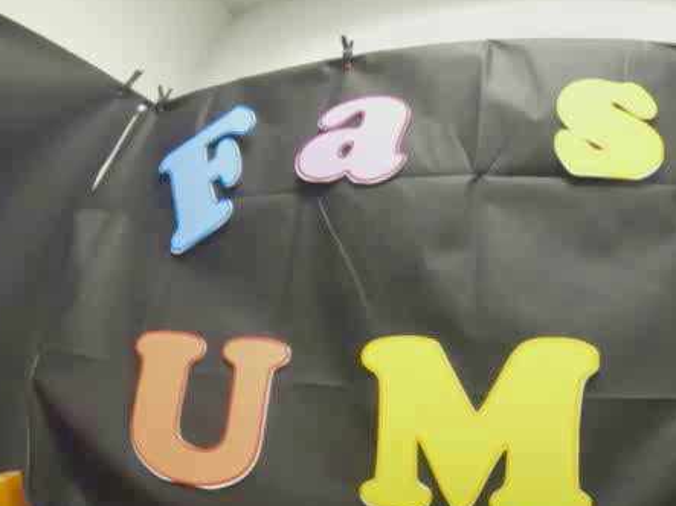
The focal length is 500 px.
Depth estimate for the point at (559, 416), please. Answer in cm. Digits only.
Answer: 59.2
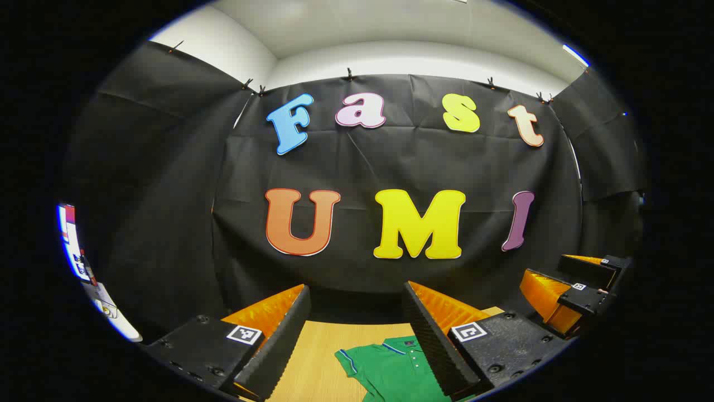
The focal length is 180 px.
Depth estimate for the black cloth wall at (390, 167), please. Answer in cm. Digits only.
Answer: 59.9
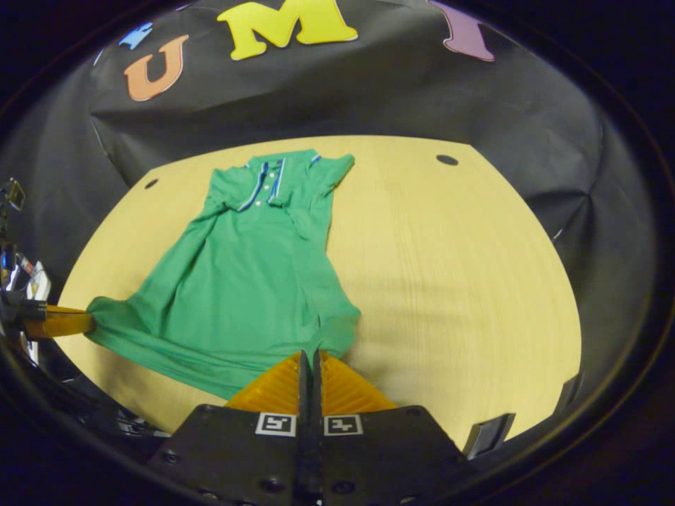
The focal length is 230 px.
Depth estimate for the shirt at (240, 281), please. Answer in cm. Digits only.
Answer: 24.8
